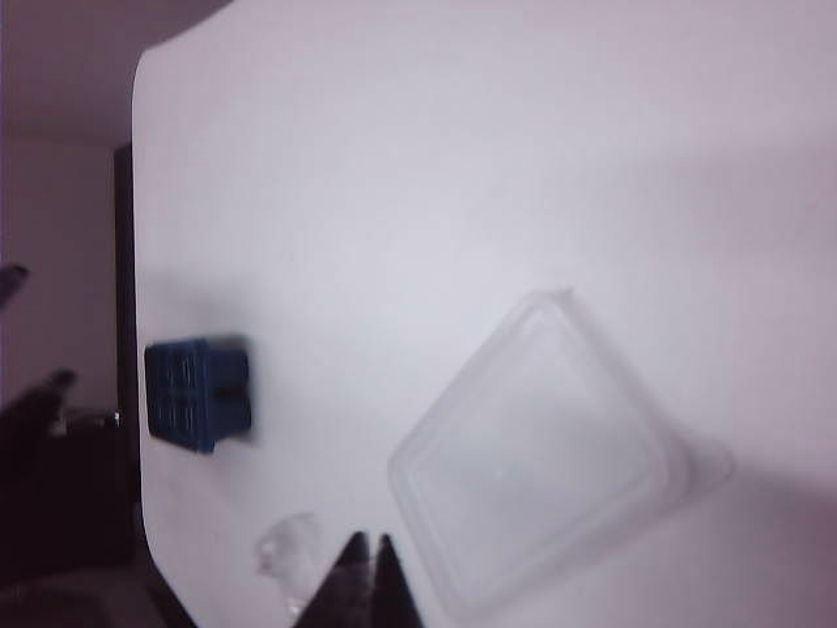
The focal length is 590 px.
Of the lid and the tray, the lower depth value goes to the lid.
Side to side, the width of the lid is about 0.073 m.
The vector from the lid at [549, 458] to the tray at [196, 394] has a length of 0.237 m.
